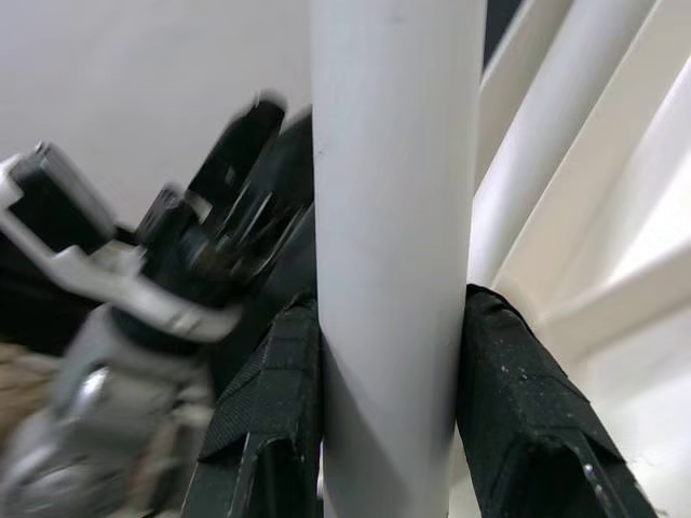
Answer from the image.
[INFO] pixel 236,394 distance from viewpoint: 0.07 m
[INFO] camera depth of pixel 606,117: 0.15 m
[INFO] measured depth of pixel 159,253: 0.18 m
[INFO] distance camera to pixel 482,491: 0.07 m
[INFO] viewer distance to pixel 342,226: 0.07 m
[INFO] pixel 344,284 distance from lens: 0.07 m
[INFO] depth reading for pixel 541,234: 0.14 m
